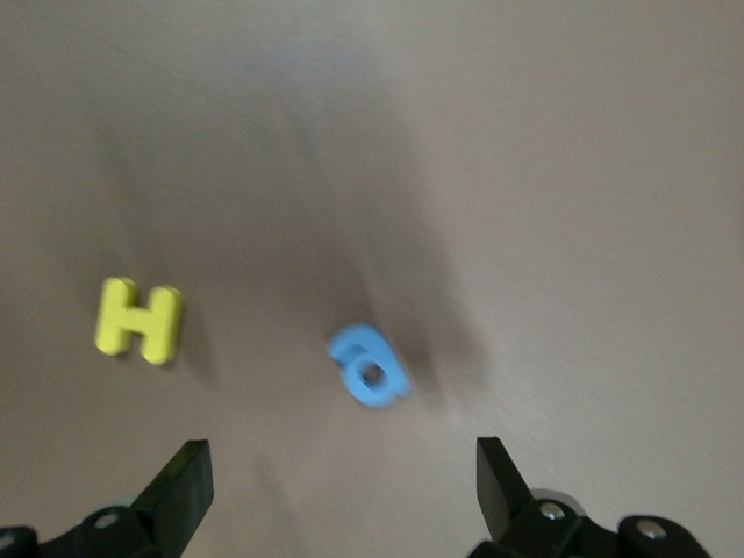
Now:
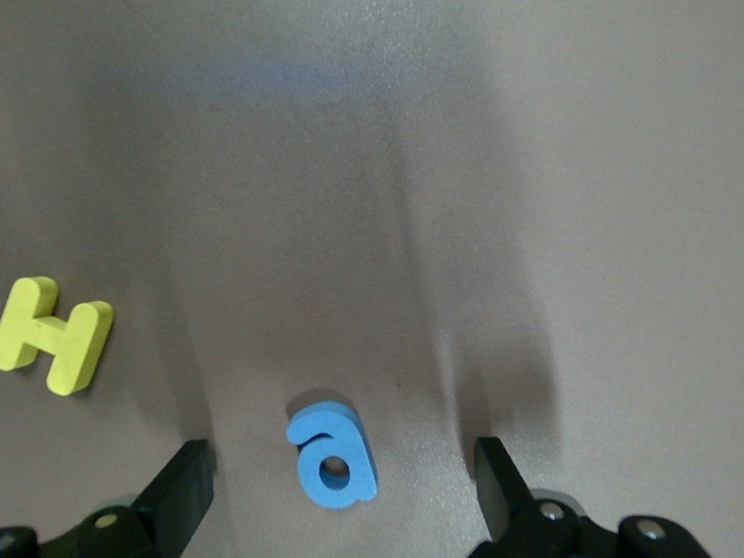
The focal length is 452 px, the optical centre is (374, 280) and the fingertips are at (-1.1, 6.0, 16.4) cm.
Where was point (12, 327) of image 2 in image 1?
[108, 317]
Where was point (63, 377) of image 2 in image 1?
[156, 349]
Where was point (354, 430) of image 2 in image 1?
[382, 342]
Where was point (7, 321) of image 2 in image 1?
[103, 313]
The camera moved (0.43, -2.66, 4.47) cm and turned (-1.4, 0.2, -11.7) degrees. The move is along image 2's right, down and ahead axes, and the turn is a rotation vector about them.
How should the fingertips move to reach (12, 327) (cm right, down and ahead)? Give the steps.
In image 1: (108, 317)
Lens distortion: small
With the camera's turn undone = (108, 317) rotated by (1.4, -0.2, 11.7) degrees = (105, 251)
Parallax in x = 105 - 12 = 93 px
Pixels from centre = 105 - 374 = -269 px
Depth = (focal length * move right - pixels from centre * move ahead) / parallax = (452 * 0.43 - (-269) * 4.47) / 93 = (194.36 - (-1202.43)) / 93 = 1396.79 / 93 = 15.0 cm
Right of the camera: about -12.2 cm
Down from the camera: about 1.6 cm
Offset = (right, down, depth) - fingertips = (-12.2, 1.6, 15.0) - (-1.1, 6.0, 16.4) = (-11.1, -4.4, -1.4) cm
Would closing now pinch that exact spot? no
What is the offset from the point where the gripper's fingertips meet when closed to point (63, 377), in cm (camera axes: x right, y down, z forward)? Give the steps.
In image 1: (156, 349)
Lens distortion: small
With the camera's turn undone = (156, 349) rotated by (1.4, -0.2, 11.7) degrees = (146, 292)
Parallax in y = 292 - 377 = -85 px
Pixels from centre = 292 - 280 = 12 px
Depth = (focal length * move down - pixels from centre * move ahead) / parallax = (452 * (-2.66) - 12 * 4.47) / (-85) = (-1202.32 - 53.64) / (-85) = -1255.96 / (-85) = 14.8 cm
Right of the camera: about -10.4 cm
Down from the camera: about 3.2 cm
Offset = (right, down, depth) - fingertips = (-10.4, 3.2, 14.8) - (-1.1, 6.0, 16.4) = (-9.3, -2.8, -1.6) cm
Would closing now pinch that exact spot? no
